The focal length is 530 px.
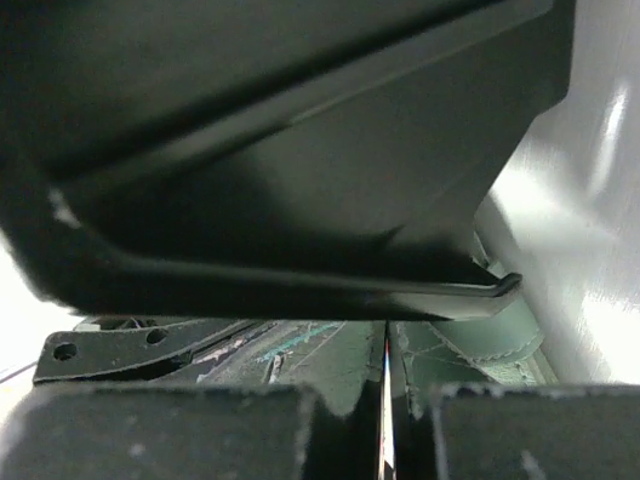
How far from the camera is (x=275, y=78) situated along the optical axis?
43 millimetres

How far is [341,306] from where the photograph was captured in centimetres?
6.6

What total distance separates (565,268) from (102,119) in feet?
0.309

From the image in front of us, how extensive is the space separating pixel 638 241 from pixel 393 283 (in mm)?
47

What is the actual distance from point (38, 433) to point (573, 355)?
11.2cm

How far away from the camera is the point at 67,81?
0.117 feet

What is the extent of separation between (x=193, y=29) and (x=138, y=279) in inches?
0.80

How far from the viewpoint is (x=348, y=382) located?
7.7 cm

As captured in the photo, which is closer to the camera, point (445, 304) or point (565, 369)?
point (445, 304)

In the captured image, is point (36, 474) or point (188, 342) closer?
point (36, 474)

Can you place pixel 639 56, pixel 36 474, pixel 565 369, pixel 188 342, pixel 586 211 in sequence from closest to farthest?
pixel 36 474, pixel 639 56, pixel 586 211, pixel 565 369, pixel 188 342

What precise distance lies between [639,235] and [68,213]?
0.085 metres

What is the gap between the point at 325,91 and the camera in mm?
46

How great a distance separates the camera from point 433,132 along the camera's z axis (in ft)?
0.205

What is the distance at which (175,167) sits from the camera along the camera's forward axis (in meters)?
0.042

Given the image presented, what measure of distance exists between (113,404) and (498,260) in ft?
0.342

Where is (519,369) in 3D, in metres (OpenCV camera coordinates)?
(0.052, 0.034, 0.130)

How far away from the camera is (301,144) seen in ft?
0.161

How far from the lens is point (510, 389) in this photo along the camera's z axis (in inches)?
1.27

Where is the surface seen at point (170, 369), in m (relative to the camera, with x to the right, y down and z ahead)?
(-0.050, 0.044, 0.188)

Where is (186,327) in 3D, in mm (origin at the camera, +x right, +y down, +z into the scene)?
(-47, 31, 197)

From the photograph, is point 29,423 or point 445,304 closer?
point 29,423

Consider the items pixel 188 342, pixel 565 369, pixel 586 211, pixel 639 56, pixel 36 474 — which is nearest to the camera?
pixel 36 474
